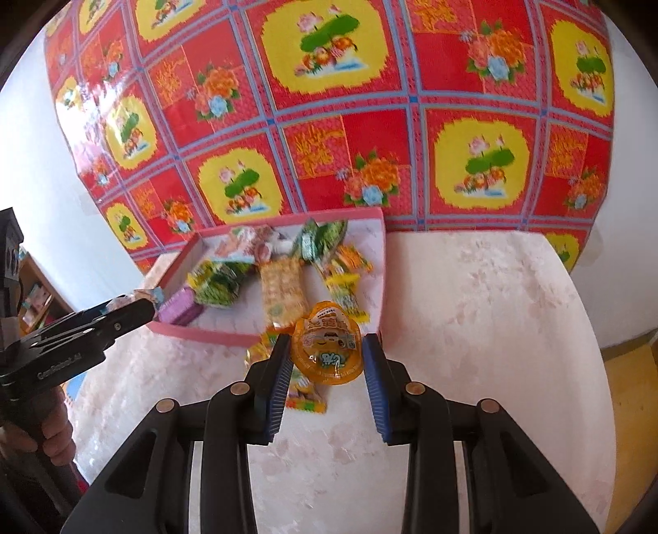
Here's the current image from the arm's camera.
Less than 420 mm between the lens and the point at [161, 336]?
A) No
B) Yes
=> B)
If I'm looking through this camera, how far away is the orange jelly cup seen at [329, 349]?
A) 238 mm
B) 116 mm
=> B)
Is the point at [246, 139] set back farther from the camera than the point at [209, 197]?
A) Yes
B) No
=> B)
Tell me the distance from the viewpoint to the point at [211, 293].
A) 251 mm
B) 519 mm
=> A)
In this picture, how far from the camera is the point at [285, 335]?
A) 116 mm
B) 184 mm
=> A)
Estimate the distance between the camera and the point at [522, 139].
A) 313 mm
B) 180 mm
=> B)
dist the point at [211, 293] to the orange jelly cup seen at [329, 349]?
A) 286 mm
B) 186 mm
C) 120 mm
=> B)
